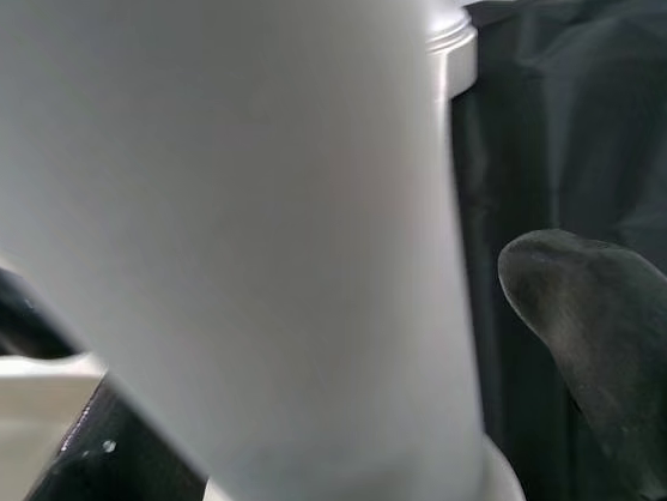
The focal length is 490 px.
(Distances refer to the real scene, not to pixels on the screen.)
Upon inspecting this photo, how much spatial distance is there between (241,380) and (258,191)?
1.08 inches

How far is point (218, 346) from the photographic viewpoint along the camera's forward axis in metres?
0.063

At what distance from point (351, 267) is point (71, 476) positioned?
4.4 centimetres

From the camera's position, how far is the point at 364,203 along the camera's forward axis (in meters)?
0.063

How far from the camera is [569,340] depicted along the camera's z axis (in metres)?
0.080

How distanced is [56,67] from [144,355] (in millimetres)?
37

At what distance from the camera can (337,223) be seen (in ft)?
0.202

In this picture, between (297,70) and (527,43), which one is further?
(527,43)

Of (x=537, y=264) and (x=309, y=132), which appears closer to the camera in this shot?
(x=309, y=132)

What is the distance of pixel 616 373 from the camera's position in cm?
6.8

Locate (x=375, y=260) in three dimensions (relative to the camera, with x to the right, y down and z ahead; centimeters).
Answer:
(0.6, 0.1, 6.7)

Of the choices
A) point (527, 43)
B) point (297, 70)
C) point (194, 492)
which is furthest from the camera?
point (527, 43)

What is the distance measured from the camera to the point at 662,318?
0.206ft

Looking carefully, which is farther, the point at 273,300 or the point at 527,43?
the point at 527,43

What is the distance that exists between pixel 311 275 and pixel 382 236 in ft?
0.037

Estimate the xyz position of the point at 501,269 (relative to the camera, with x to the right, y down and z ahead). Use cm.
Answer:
(3.6, 0.4, 10.4)

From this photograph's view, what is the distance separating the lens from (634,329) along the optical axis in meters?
0.065

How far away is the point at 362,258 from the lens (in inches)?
2.57

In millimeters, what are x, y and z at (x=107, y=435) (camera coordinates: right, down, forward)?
(-31, 25, 66)

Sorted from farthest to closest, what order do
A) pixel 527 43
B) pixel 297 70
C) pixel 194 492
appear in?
pixel 527 43, pixel 194 492, pixel 297 70

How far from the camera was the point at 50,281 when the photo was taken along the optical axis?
6.2 centimetres
